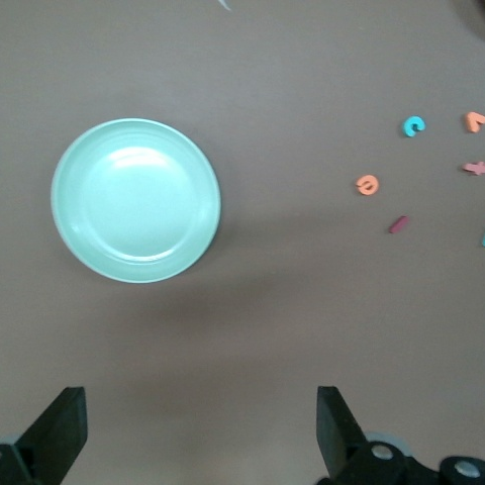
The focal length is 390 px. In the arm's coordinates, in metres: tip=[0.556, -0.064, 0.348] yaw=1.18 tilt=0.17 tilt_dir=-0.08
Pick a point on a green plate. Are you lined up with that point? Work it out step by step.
Green plate: pixel (136, 198)
Where the gripper would land: (204, 230)
Offset right in the picture ≈ -0.082 m
Offset up in the picture ≈ 0.041 m
Picture right, in the arm's axes = (cos(yaw), sin(yaw)) = (cos(1.18), sin(1.18)) = (0.381, 0.925)
Picture up, in the arm's axes = (-sin(yaw), cos(yaw)) = (-0.925, 0.381)
Move = offset right × picture right + offset up × picture up = -0.082 × (0.381, 0.925) + 0.041 × (-0.925, 0.381) = (-0.069, -0.060) m
New position = tip + move = (0.556, -0.064) + (-0.069, -0.060) = (0.487, -0.124) m
Length of the move = √((-0.069)² + (-0.060)²) = 0.091 m
Lined up (within 0.02 m)? 0.091 ≥ 0.02, so no
